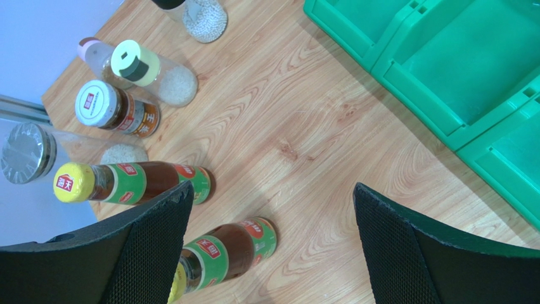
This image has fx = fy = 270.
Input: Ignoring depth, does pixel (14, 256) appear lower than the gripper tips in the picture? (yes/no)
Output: Yes.
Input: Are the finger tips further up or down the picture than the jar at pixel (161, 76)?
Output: The finger tips are further down in the picture.
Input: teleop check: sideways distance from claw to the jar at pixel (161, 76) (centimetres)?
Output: 14.4 centimetres to the left or so.
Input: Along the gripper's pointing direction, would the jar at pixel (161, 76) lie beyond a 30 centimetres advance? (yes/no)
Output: No
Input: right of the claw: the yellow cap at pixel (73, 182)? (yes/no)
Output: No
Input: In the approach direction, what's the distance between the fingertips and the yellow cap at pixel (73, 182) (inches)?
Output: 1.4 inches more.
